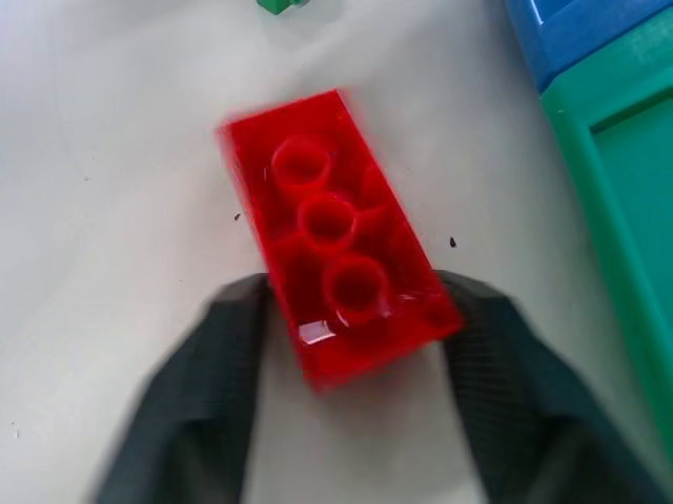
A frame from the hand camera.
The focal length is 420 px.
If the red block @ 363,298 and the green block @ 608,105 were packed in a box in reverse order from how the photo shows them, which side would the green block @ 608,105 be on, right or left?
[A] left
[B] right
[A] left
Suppose a hand passes sideways just in front of the lens, blocking the red block @ 363,298 later than the green block @ 608,105. From which side, left or right, did it enter?
[A] left
[B] right
[B] right
